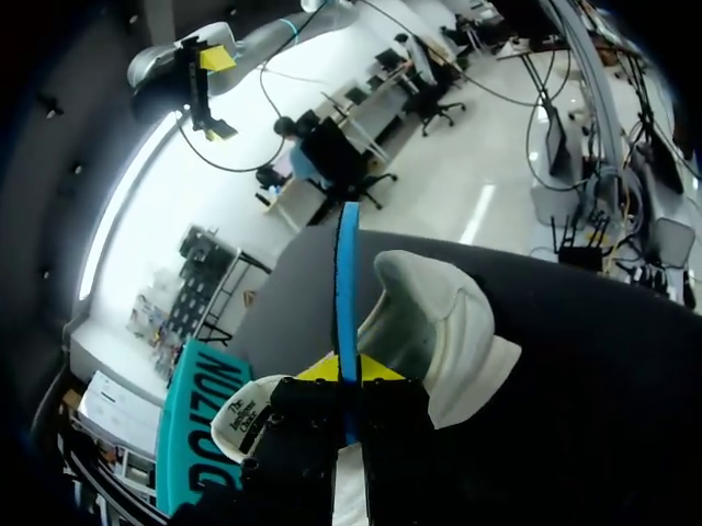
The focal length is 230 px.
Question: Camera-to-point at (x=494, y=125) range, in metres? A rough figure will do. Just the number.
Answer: 1.5

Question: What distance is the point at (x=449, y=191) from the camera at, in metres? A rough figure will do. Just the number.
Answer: 1.5

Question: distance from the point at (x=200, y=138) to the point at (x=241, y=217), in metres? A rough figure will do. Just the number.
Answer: 1.2

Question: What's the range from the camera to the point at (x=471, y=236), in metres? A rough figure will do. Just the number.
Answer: 1.2

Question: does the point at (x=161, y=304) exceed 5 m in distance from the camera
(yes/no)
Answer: no

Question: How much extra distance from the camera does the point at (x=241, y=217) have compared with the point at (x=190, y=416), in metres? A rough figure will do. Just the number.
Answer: 2.4

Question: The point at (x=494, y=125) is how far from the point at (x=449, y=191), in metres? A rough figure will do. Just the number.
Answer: 0.9

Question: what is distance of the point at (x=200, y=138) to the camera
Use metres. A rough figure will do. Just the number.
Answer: 2.1

